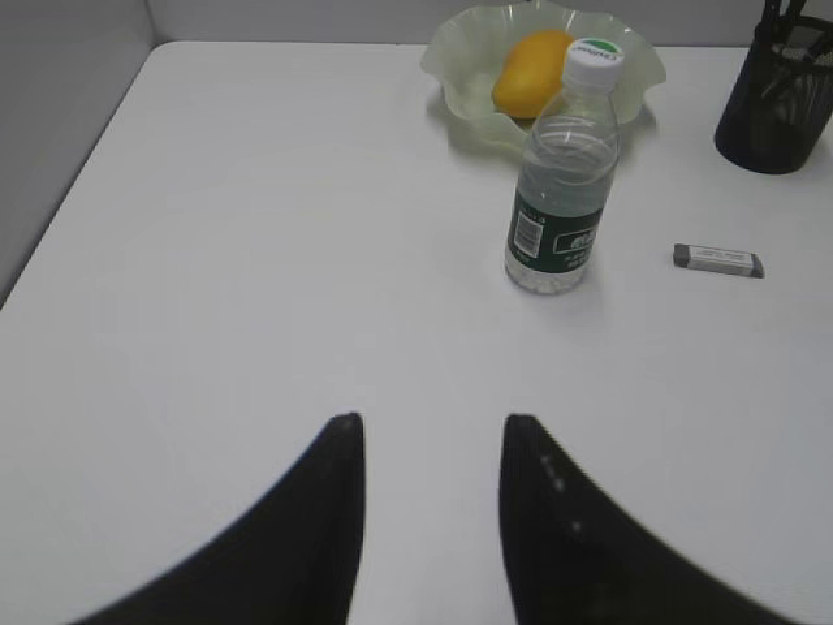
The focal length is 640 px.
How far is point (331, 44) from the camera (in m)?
0.687
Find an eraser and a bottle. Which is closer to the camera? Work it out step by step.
Eraser: at (693, 257), depth: about 46.8 cm
Bottle: at (570, 155), depth: about 37.4 cm
Compare the depths: 37.4 < 46.8
Closer to the camera: bottle
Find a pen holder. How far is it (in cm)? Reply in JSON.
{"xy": [778, 107], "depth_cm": 50.5}
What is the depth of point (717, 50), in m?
0.681
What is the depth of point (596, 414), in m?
0.393
